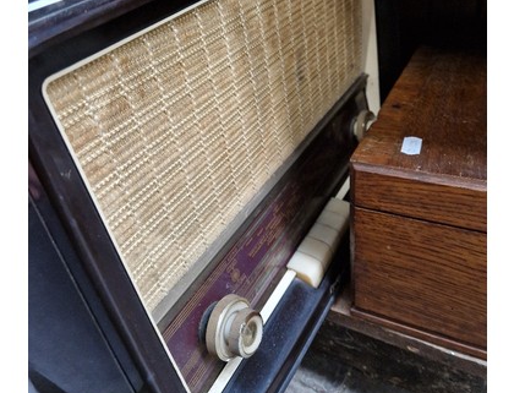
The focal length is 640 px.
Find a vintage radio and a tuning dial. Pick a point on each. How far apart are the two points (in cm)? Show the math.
Vintage radio: pixel (193, 169), depth ≈ 48.8 cm
Tuning dial: pixel (233, 328), depth ≈ 50.1 cm
Difference in the image plane ≈ 12.8 cm
Depth difference = 50.1 − 48.8 = 1.3 cm
Straight-line distance = √(difference in the image plane² + depth difference²) = √(12.8² + 1.3²) = 12.9 cm
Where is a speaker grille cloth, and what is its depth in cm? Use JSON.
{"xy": [211, 109], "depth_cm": 49.9}
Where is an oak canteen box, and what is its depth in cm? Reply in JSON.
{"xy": [426, 205], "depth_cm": 52.6}
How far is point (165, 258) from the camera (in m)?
0.47
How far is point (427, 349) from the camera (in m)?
0.60
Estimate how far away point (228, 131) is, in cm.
52.6
